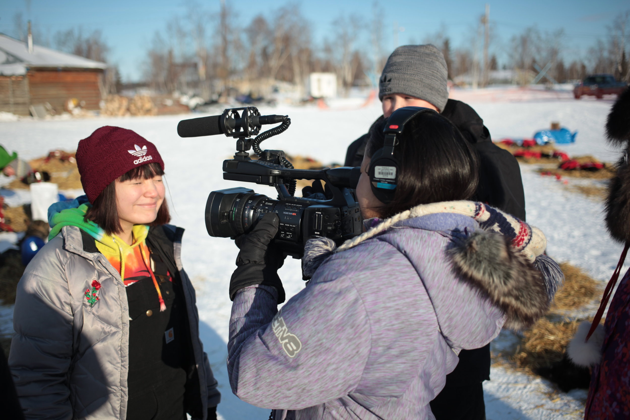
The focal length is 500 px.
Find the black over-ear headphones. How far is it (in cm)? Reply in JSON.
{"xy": [385, 154], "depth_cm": 73.5}
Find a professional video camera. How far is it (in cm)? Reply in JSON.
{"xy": [279, 175], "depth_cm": 106.7}
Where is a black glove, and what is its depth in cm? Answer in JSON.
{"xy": [258, 258], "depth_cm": 87.9}
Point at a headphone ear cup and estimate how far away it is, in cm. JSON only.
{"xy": [383, 176], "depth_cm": 73.9}
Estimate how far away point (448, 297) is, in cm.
69.2
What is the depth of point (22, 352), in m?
0.961
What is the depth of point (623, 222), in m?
0.942
